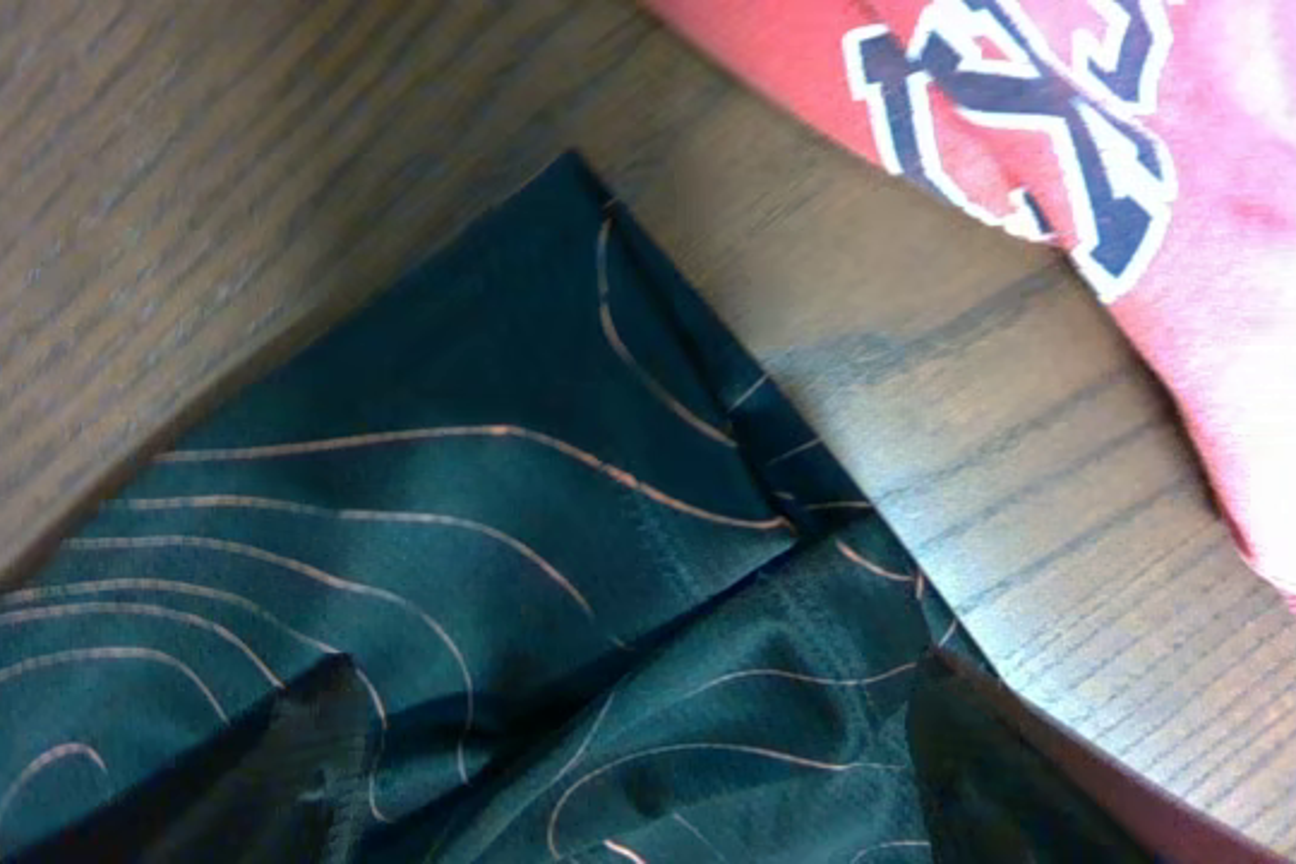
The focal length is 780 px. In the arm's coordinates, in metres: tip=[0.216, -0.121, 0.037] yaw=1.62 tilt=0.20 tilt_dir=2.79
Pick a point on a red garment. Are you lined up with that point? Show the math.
Red garment: at (1160, 133)
Where the gripper would land: (608, 557)
Offset right in the image ≈ 0.082 m
Offset up in the image ≈ 0.072 m
Image right, in the arm's axes = (cos(yaw), sin(yaw)) = (cos(1.62), sin(1.62)) = (-0.049, 0.999)
Image up, in the arm's axes = (-sin(yaw), cos(yaw)) = (-0.999, -0.049)
Move = offset right × image right + offset up × image up = 0.082 × (-0.049, 0.999) + 0.072 × (-0.999, -0.049) = (-0.076, 0.078) m
Target = tip + move = (0.216, -0.121) + (-0.076, 0.078) = (0.140, -0.043) m
Distance to move = √((-0.076)² + 0.078²) = 0.109 m
Lined up (within 0.02 m)? 0.109 ≥ 0.02, so no
